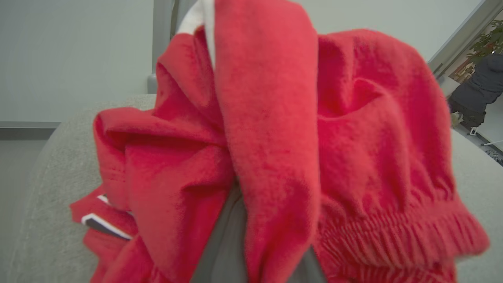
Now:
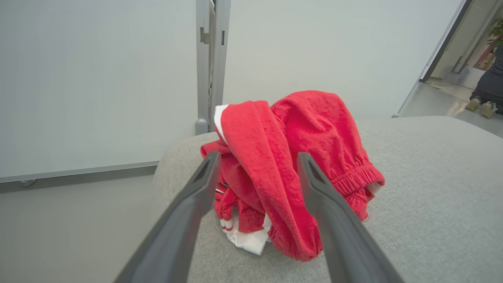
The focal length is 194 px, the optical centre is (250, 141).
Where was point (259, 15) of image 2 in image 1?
out of view
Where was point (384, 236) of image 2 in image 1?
out of view
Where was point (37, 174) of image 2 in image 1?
out of view
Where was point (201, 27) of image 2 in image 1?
out of view
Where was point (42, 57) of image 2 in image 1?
out of view
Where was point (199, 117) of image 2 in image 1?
[154, 71]
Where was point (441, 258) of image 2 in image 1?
out of view
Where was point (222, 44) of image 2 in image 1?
out of view
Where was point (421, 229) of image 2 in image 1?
out of view
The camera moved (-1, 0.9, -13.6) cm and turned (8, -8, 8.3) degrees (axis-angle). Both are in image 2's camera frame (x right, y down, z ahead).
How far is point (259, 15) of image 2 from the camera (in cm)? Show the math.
Same point in image 1: out of view, so can't triangulate
Depth by eye ≈ 51.5 cm
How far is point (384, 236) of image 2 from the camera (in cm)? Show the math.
Same point in image 1: out of view, so can't triangulate
Depth by eye ≈ 21.8 cm
